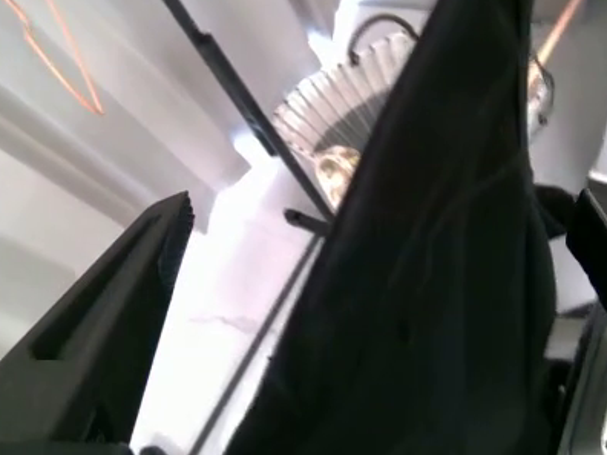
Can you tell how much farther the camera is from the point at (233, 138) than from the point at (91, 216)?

1.0 feet.

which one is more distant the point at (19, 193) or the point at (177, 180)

The point at (177, 180).

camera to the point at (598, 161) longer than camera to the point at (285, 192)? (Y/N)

N.

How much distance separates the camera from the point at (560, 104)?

4.5 feet.

